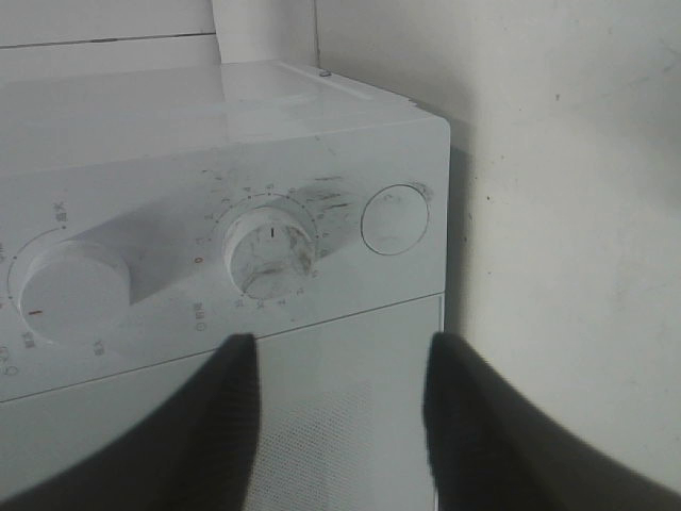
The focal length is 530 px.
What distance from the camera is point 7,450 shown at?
22.8 cm

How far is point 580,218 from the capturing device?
204mm

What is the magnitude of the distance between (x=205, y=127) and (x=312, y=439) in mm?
172

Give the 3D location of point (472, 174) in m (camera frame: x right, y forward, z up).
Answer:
(0.067, 0.270, 0.031)

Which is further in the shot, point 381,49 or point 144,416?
point 381,49

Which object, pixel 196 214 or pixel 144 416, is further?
pixel 144 416

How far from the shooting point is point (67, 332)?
0.660 ft

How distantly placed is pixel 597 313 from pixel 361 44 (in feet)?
0.835

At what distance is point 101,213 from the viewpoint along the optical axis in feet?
0.678

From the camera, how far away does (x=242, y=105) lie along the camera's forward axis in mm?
291

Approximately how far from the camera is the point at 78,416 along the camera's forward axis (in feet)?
0.769

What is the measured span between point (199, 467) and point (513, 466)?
0.044m

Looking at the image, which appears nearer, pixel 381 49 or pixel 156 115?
pixel 156 115

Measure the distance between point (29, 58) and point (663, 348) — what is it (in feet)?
3.052

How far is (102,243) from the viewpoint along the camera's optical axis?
0.690 ft

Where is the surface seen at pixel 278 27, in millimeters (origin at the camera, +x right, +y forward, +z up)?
(-66, 571, 222)

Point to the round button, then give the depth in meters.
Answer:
[393,220], 0.255 meters

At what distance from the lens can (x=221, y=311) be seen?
9.46 inches
